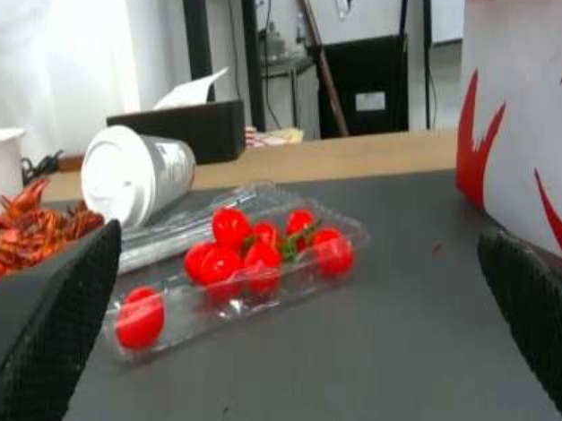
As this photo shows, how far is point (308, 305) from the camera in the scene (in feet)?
1.036

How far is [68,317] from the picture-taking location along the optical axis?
0.306 feet

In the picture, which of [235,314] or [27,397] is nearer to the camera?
[27,397]

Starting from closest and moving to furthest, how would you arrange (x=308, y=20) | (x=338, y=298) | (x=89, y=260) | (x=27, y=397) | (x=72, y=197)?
(x=27, y=397) → (x=89, y=260) → (x=338, y=298) → (x=72, y=197) → (x=308, y=20)

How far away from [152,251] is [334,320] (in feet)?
0.645

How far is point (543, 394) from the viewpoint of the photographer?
0.698 ft

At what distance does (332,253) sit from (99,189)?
27.9 cm

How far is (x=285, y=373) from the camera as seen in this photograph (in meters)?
0.250

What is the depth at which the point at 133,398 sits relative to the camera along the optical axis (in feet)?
0.810

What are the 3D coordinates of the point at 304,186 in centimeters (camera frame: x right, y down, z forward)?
(3.0, -2.4, 58.6)

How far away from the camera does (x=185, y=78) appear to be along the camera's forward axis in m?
1.033

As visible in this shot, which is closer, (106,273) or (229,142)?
(106,273)

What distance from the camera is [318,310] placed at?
30.7cm

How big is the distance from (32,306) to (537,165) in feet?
1.005

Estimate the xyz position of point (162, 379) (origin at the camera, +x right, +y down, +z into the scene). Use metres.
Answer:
(-0.072, 0.077, 0.260)

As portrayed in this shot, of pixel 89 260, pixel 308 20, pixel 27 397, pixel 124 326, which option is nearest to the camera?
pixel 27 397

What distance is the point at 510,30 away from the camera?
12.14 inches

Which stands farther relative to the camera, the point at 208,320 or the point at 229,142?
the point at 229,142

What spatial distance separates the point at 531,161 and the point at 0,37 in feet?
3.302

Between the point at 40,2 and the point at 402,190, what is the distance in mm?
781

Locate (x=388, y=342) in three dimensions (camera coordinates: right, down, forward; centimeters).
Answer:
(6.4, 6.0, 26.5)

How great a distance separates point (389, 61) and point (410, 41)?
14.4 centimetres

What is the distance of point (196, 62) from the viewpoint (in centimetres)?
96.2
